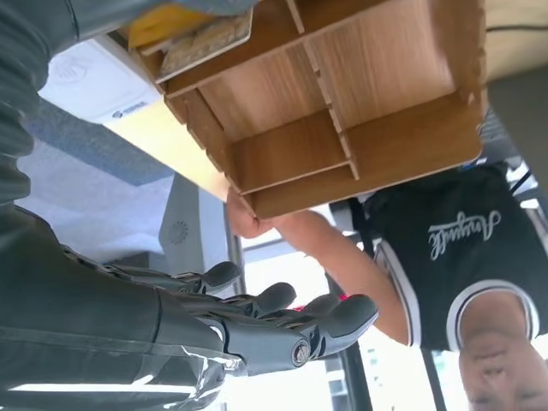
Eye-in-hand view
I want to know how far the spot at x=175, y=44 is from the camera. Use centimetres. 22.2 cm.
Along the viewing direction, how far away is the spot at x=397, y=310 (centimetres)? 84.2 cm.
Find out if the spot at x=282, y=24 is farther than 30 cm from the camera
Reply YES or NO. NO.
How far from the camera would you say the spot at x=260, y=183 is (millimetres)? 310 mm.
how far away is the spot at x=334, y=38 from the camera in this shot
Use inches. 10.5 in.
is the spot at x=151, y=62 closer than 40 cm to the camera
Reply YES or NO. YES.
